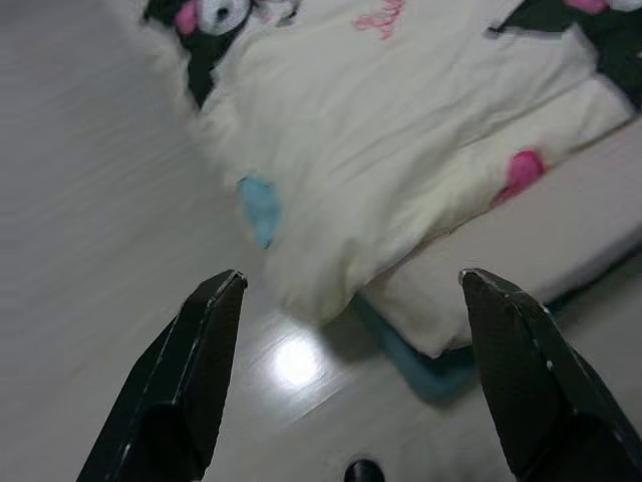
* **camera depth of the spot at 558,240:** 41 cm
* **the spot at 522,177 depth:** 41 cm
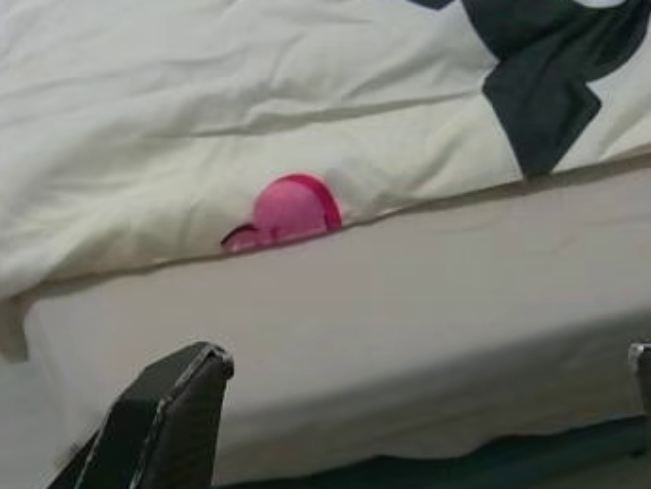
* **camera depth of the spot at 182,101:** 44 cm
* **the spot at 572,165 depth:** 45 cm
